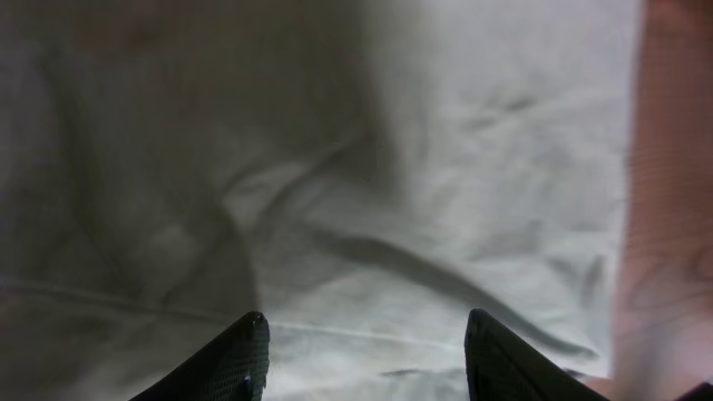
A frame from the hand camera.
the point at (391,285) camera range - 0.139 m
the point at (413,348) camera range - 0.151 m
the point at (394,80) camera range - 0.118 m
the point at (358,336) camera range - 0.139 m
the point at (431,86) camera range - 0.123 m
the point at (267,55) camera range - 0.105 m
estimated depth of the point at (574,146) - 0.157 m
